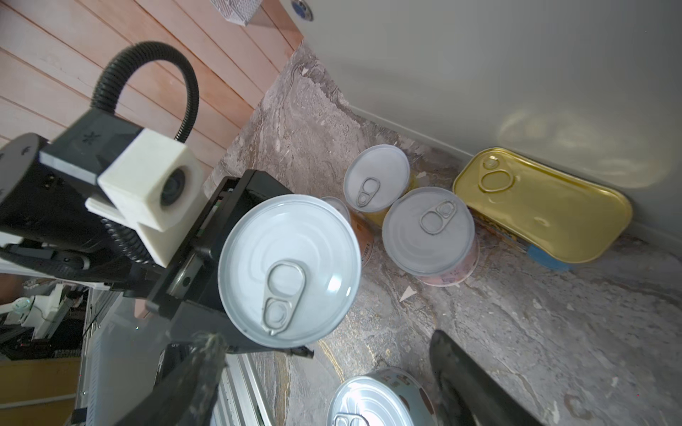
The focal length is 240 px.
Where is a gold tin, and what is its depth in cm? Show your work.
Pixel: (569, 215)
Endpoints: (527, 240), (554, 169)
Apparent span = sqrt((554 - 527)^2 + (240 - 169)^2) = 76 px
Physical span ≈ 5.4 cm
Depth = focal length * physical span / apparent span = 240 * 5.4 / 76 = 17.1 cm
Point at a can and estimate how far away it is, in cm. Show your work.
Pixel: (429, 229)
Endpoints: (385, 247), (474, 228)
Apparent span = sqrt((474 - 385)^2 + (247 - 228)^2) = 91 px
Physical span ≈ 7.3 cm
Depth = focal length * physical span / apparent span = 240 * 7.3 / 91 = 19.3 cm
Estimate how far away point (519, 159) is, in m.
0.191
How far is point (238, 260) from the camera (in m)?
0.129
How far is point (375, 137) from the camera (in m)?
0.351
